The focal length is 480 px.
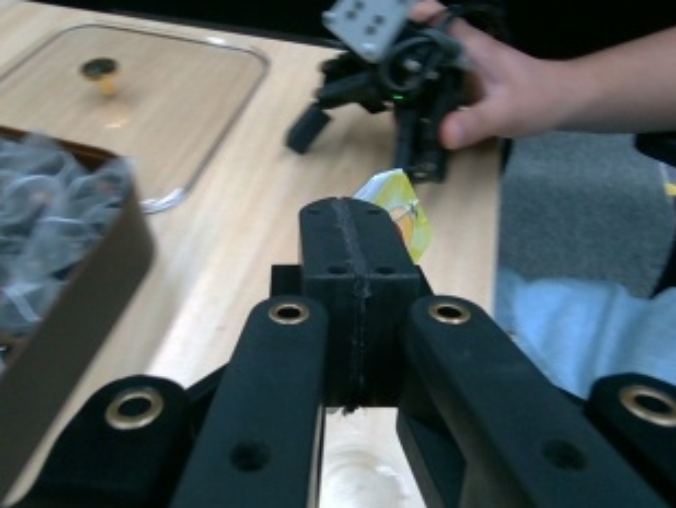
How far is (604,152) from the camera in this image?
4.547 feet

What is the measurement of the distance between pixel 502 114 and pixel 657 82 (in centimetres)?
11.9

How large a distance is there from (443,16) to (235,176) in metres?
0.18

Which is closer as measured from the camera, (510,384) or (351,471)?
(510,384)

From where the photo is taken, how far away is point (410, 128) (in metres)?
0.31

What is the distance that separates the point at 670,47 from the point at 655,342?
204 millimetres

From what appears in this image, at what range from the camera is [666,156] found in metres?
0.39

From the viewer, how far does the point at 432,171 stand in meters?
0.31

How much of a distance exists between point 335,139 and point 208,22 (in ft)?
0.80

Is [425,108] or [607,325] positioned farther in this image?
[607,325]

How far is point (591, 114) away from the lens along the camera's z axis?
347 mm

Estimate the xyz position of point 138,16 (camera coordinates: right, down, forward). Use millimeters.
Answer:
(-230, -274, 529)

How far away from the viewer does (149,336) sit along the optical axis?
280 mm

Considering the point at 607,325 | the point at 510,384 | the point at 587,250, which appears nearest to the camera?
the point at 510,384

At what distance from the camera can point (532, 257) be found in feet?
3.72

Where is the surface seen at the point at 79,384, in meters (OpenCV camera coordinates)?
(-0.146, 0.073, 0.258)

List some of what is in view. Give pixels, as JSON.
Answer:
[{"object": "small yellow packet", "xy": [401, 209]}]

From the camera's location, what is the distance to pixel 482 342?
73 millimetres
